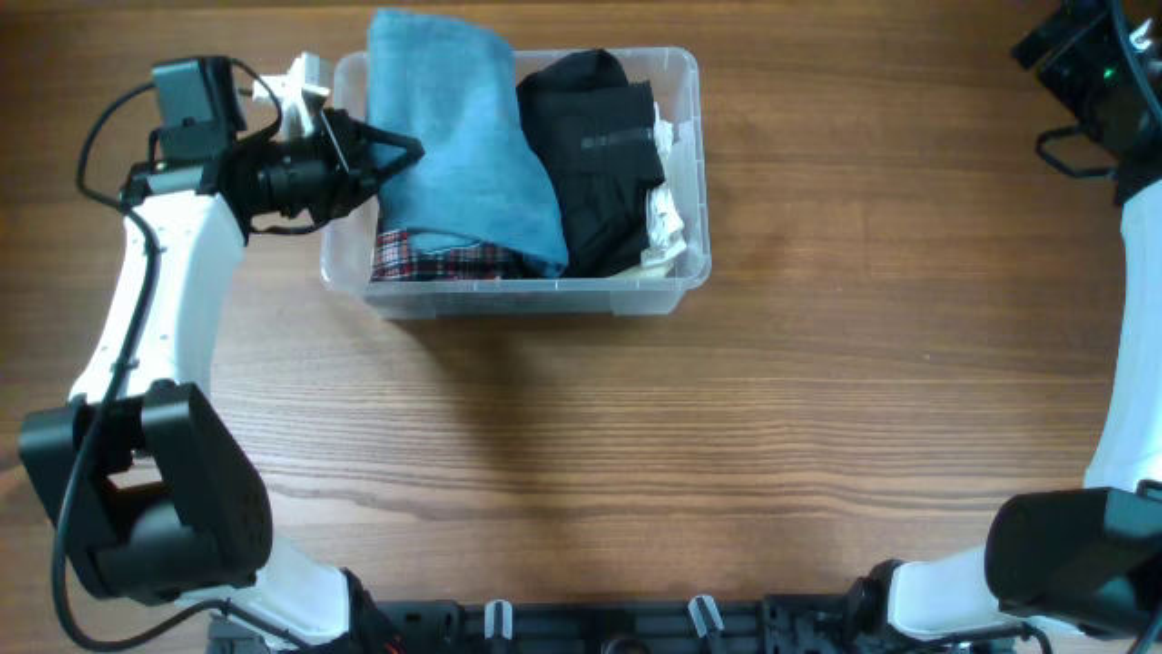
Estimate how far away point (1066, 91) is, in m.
0.616
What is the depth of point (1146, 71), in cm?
54.0
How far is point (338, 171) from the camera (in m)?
0.699
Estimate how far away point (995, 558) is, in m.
0.493
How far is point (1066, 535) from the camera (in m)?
0.424
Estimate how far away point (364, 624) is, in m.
0.697
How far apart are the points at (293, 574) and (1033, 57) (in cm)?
67.5
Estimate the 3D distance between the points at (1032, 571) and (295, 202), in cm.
59.5
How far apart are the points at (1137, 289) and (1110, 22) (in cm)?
24.1
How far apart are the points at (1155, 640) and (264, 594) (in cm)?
53.0
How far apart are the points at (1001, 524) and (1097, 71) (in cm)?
33.9
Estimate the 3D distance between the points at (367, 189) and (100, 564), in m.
0.377
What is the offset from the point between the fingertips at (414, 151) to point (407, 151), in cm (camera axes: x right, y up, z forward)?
-0.4, -0.3, -1.5
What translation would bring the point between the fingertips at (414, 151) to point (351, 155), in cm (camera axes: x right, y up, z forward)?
-4.1, -1.8, -6.9
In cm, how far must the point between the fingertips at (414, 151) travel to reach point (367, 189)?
8.4
